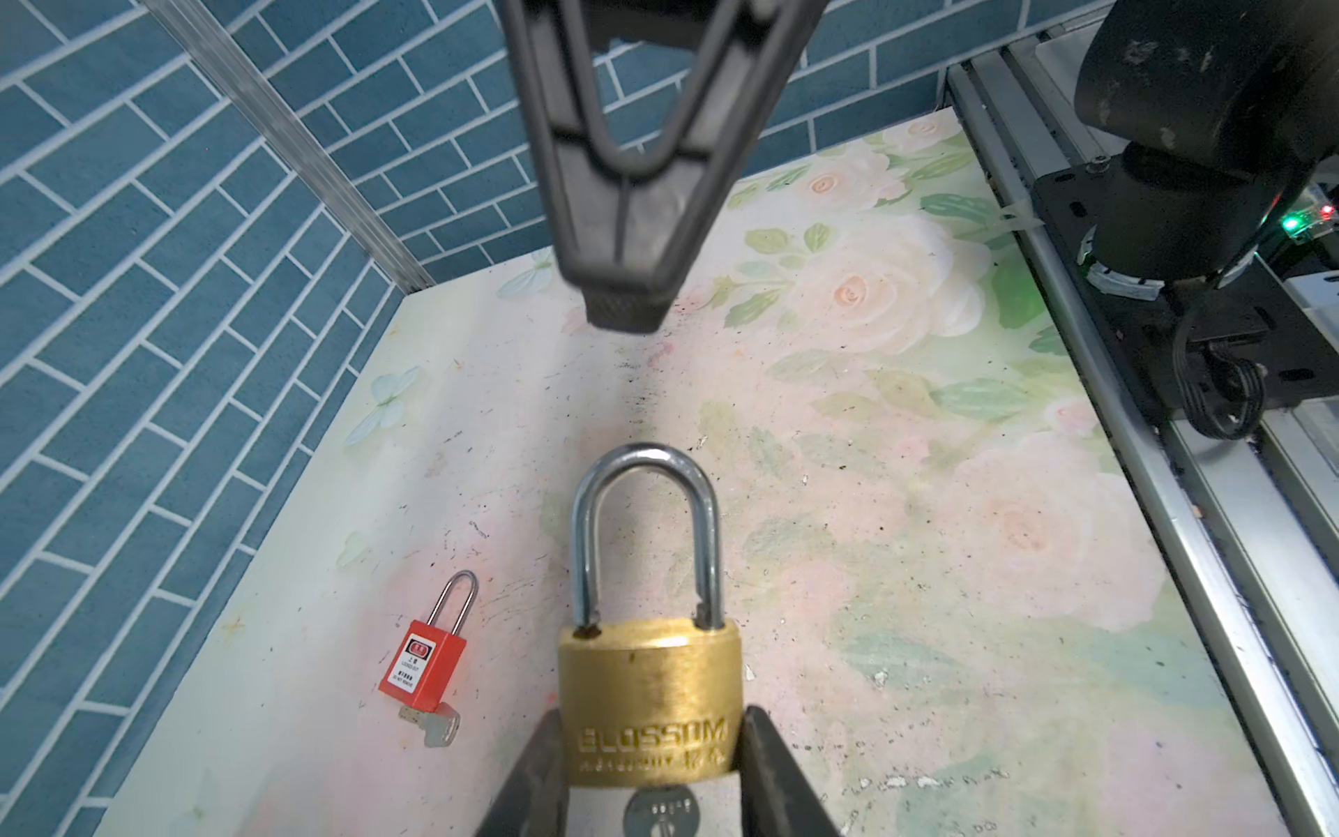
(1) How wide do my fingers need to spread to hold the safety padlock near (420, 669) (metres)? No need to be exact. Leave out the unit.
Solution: 0.04
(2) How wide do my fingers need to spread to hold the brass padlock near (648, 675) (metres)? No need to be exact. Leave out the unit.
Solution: 0.03
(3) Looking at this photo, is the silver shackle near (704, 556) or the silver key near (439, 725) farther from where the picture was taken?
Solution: silver key
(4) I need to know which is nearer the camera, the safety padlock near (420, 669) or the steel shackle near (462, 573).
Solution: safety padlock
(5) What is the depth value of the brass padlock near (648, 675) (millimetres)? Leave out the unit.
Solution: 87
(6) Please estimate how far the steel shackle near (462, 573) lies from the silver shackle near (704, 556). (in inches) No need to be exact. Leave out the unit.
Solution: 12
